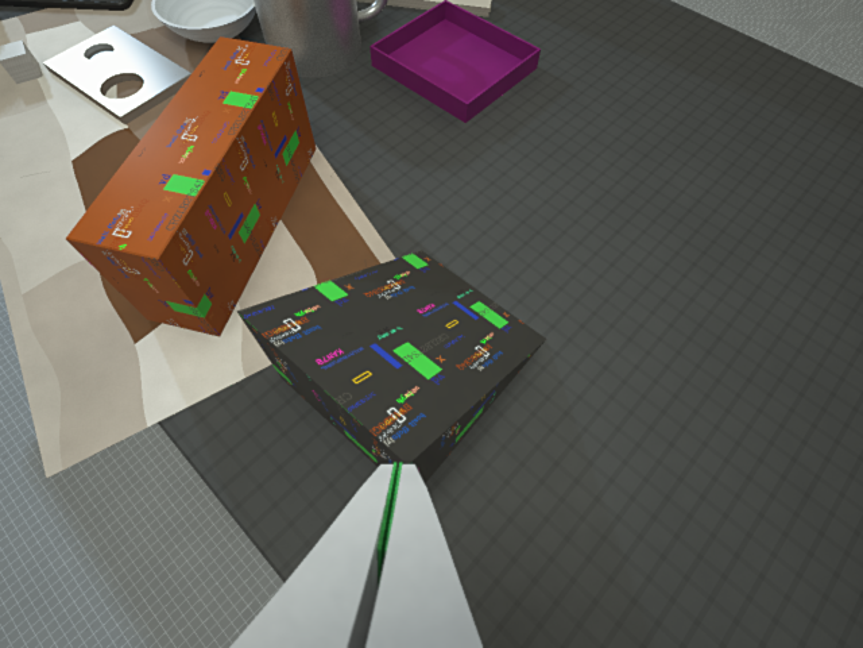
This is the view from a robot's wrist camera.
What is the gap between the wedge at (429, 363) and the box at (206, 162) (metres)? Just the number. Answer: 0.052
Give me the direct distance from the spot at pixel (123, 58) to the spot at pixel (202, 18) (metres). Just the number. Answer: 0.090
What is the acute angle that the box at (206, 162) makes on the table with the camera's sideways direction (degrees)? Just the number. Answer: 76
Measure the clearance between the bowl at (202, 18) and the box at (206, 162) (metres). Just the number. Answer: 0.119
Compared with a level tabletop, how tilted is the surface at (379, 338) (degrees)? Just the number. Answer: 32
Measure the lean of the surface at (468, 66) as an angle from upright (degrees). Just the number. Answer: 90
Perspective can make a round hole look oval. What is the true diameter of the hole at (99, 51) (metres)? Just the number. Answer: 0.027
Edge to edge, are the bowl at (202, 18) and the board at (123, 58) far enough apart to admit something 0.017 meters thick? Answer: Yes
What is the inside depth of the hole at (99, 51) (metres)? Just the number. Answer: 0.005
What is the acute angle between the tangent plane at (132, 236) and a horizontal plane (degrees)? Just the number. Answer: 0
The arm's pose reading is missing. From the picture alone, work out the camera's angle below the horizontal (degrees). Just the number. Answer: 61
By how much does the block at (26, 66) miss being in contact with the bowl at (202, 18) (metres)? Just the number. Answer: 0.112
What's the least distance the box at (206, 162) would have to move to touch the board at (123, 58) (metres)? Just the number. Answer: 0.099
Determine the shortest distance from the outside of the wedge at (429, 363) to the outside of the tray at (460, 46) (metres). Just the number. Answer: 0.141
